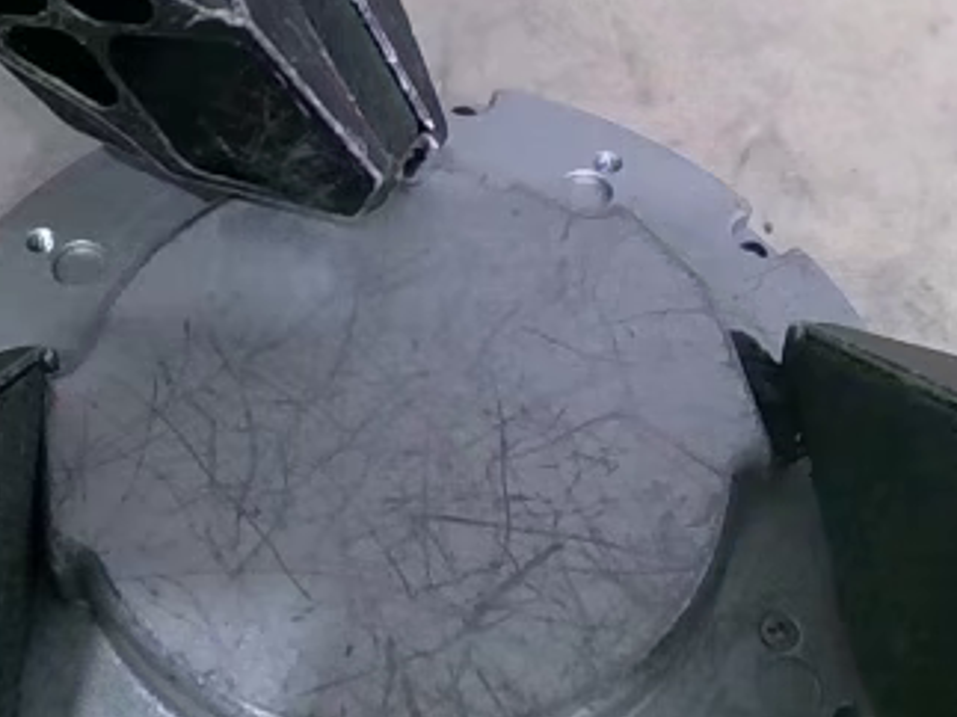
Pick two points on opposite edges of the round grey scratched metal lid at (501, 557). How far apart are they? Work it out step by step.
Real span ≈ 6.2 cm
Opposite edges: (49, 599), (816, 528)
Span in the image = √((816 - 49)² + (599 - 528)²) = 770 px
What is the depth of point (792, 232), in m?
0.153
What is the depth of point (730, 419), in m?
0.095
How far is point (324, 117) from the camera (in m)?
0.097
